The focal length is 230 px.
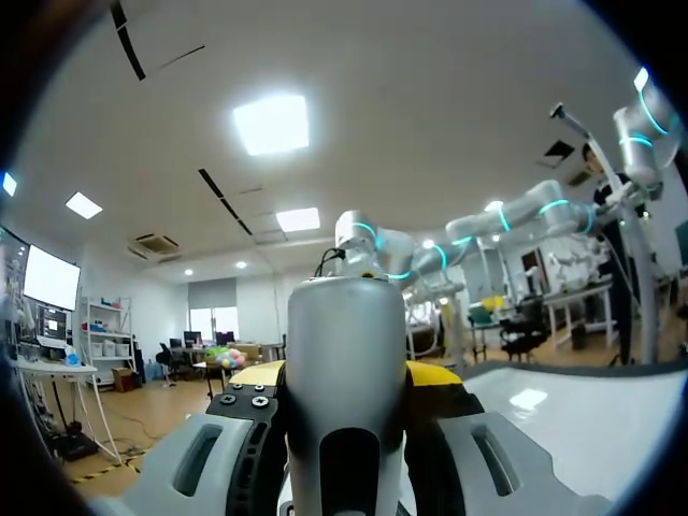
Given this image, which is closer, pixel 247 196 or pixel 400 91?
pixel 400 91

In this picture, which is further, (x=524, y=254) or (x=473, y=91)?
(x=524, y=254)

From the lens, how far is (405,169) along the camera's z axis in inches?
99.52

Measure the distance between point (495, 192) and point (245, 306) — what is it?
5.470m

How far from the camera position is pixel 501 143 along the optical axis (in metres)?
2.002

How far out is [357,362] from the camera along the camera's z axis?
80 mm

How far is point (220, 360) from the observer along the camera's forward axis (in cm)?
162.9

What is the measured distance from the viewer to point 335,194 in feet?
9.441

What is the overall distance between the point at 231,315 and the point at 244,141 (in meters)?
4.087

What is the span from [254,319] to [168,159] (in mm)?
3820

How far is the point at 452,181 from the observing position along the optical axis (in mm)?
2817

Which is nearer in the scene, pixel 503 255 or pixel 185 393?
pixel 185 393

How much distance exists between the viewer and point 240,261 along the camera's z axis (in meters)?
4.285

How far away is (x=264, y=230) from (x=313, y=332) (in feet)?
12.177

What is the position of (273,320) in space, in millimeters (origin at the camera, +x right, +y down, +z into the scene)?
(-1635, 1187, 4632)

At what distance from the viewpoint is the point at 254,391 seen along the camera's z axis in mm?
77

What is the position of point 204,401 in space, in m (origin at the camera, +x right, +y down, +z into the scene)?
(-2.108, 1.978, 2.383)

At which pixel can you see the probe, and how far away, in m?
[346,356], 0.081 m
